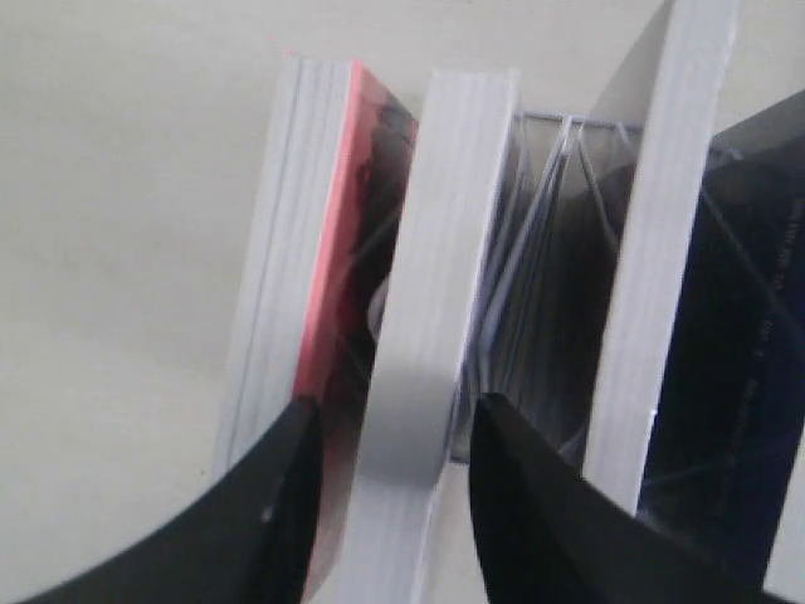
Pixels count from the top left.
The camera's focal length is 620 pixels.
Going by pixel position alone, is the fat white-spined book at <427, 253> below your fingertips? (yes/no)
No.
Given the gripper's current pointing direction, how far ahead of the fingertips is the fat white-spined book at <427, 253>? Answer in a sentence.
For the fingertips to be even with the fat white-spined book at <427, 253>, the arm must advance 14 mm.
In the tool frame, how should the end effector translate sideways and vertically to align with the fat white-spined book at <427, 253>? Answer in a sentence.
The sideways and vertical offset from the gripper's axis to the fat white-spined book at <427, 253> is 6 mm right and 34 mm up.
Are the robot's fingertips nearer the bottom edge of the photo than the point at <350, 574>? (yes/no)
No.
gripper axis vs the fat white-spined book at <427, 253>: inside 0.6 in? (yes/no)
No.
